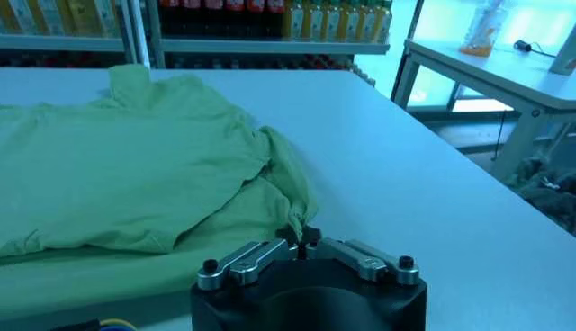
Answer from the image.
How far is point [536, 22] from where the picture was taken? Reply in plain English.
The camera is separated from point [536, 22] by 170cm.

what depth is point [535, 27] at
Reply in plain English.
Point [535, 27] appears at a camera distance of 171cm.

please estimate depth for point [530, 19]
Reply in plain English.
The estimated depth of point [530, 19] from the camera is 168cm.

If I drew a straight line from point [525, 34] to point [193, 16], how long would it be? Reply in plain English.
The actual distance between point [525, 34] and point [193, 16] is close to 185cm.

